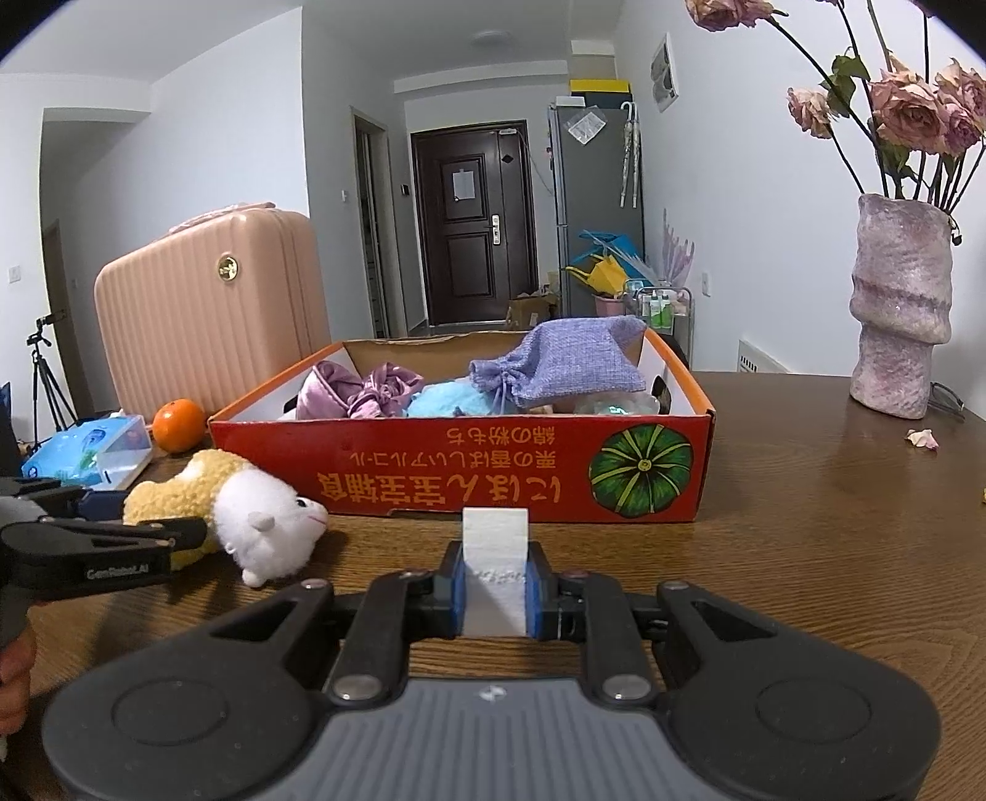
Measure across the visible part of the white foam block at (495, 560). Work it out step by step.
Actual size ≈ 3.7 cm
Edge pixels: (495, 508), (495, 636)
Size in pixels = 636 - 508 = 128 px
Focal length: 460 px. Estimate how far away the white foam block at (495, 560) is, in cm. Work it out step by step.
Distance from the camera = focal length · actual size / size in pixels = 460 · 3.7 / 128 = 13.3 cm
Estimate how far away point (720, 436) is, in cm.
35.9
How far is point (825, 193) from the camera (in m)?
0.689
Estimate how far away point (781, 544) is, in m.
0.228
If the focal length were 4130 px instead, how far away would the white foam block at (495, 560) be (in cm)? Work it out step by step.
Distance from the camera = focal length · actual size / size in pixels = 4130 · 3.7 / 128 = 119.4 cm
